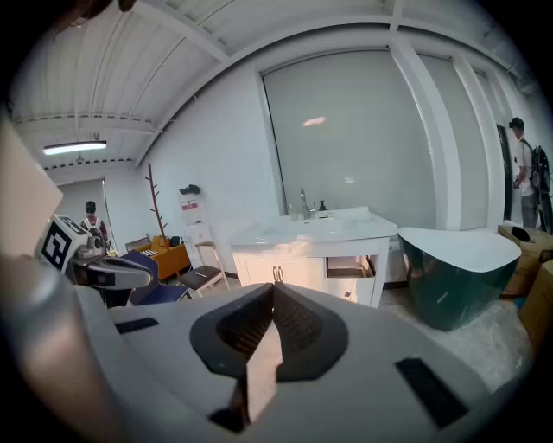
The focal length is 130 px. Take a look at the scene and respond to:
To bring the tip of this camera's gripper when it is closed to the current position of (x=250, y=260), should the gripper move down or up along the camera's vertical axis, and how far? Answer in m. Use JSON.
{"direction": "down", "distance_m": 0.235}

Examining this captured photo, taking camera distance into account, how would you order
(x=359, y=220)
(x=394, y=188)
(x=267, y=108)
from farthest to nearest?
(x=267, y=108) → (x=394, y=188) → (x=359, y=220)

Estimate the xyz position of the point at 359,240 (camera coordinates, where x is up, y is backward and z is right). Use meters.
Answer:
(-0.107, -0.582, 0.412)

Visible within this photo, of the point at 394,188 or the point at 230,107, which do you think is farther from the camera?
the point at 230,107

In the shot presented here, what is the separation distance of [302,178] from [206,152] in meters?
1.246

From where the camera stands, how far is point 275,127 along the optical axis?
1.214 meters

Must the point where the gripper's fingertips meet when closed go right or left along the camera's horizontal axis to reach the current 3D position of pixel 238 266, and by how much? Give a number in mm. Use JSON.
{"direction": "left", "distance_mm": 279}

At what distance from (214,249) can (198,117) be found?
1825 millimetres

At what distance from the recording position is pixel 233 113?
1185mm

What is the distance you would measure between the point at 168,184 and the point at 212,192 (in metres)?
1.329

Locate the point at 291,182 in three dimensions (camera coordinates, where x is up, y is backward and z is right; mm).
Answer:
(374, -1276, 146)

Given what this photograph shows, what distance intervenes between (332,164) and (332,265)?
2.858ft

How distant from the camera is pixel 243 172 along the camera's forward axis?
1286 millimetres

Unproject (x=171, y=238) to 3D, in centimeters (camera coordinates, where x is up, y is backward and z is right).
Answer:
(-38.2, -219.7, -212.7)

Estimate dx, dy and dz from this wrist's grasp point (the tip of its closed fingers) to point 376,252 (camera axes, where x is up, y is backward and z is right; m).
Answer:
(-0.114, -0.455, 0.513)

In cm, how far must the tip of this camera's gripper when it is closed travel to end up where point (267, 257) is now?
73.1

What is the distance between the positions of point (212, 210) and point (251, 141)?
0.961m

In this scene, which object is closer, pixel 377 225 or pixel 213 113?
pixel 377 225

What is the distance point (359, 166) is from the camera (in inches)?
39.38

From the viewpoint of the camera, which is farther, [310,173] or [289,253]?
[310,173]

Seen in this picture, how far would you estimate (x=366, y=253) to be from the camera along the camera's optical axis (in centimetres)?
58.1

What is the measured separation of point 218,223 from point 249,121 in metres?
1.241

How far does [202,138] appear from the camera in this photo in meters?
1.425

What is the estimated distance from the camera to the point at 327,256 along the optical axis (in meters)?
0.663

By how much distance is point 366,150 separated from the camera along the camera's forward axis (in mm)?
942

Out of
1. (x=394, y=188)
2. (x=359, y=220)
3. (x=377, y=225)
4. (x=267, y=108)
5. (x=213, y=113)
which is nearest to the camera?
(x=377, y=225)

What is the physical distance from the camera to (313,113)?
1.040 m
